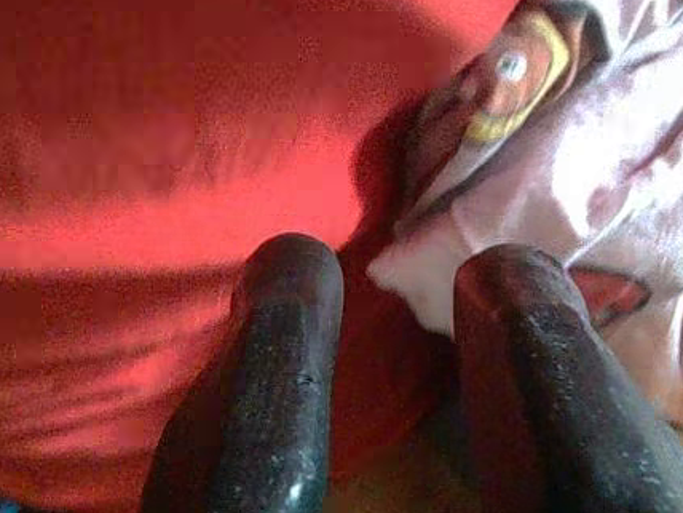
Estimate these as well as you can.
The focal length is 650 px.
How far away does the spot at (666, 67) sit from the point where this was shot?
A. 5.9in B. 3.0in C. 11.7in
C.
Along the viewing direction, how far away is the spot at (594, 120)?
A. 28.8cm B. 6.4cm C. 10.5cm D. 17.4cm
A.
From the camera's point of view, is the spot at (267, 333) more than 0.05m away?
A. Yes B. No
A.
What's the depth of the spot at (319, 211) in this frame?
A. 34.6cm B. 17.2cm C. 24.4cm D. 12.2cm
C.
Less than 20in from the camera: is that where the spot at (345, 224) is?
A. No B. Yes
B.
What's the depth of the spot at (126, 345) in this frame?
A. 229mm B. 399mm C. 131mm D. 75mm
A.
